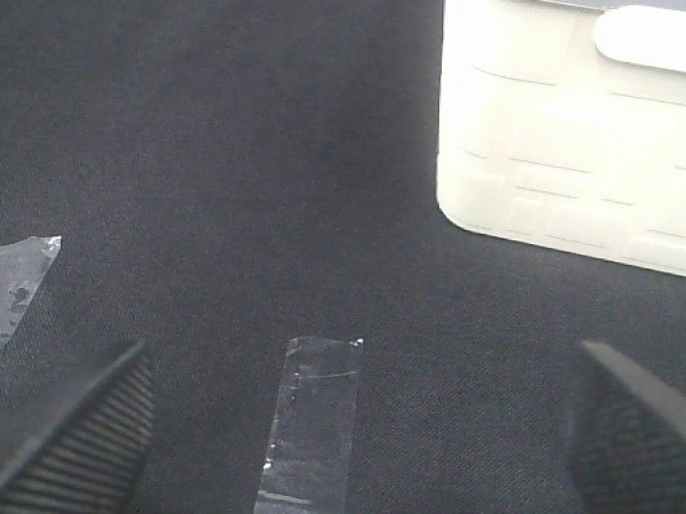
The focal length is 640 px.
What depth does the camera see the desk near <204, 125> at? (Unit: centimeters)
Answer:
Around 49.5 centimeters
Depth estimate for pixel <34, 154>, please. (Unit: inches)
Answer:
Around 18.9 inches
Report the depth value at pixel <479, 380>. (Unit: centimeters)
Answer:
Around 36.6 centimeters
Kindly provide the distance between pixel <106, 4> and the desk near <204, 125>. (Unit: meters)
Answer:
Around 0.198 meters
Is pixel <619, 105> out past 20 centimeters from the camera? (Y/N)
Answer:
Y
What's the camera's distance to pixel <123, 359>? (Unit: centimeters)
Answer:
Around 10.8 centimeters
